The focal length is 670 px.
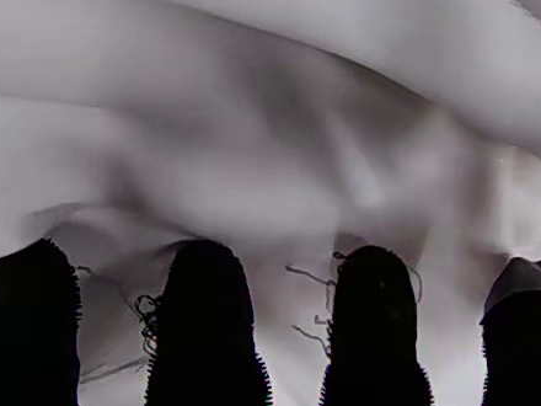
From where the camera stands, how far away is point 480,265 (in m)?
0.128

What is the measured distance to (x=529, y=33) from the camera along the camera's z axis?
10.6 centimetres

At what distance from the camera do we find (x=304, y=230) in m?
0.123

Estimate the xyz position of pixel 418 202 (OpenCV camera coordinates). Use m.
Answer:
(0.028, 0.000, 0.123)

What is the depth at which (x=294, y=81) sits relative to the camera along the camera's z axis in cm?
10.9

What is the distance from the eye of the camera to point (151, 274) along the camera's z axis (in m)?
0.122

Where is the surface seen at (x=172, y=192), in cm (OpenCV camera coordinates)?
(-1.6, -0.2, 11.6)

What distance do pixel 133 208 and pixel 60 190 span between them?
1.2cm

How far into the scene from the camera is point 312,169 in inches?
4.63

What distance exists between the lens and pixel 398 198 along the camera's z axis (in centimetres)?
12.2

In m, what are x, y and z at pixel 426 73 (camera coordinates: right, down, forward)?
(0.026, -0.022, 0.108)

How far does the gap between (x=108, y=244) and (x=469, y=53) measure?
0.068 m

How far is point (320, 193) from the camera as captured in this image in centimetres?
12.0

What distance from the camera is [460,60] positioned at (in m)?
0.107
